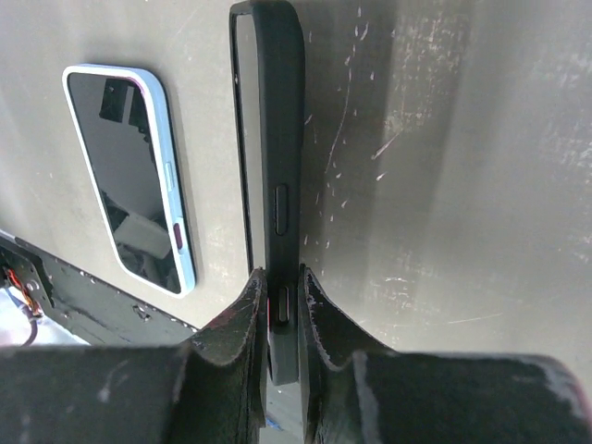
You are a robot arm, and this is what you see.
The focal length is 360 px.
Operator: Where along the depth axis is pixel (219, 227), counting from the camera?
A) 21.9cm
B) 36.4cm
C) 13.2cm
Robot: A)
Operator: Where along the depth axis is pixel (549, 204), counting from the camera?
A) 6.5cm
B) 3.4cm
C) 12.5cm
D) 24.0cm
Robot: C)
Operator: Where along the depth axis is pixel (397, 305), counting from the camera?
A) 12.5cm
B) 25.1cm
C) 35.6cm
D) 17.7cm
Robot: D)
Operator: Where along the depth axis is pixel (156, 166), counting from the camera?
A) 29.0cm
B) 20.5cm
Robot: B)
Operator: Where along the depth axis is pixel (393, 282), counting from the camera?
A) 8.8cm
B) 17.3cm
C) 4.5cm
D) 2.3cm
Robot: B)
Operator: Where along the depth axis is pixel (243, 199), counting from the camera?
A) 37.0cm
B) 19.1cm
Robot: B)
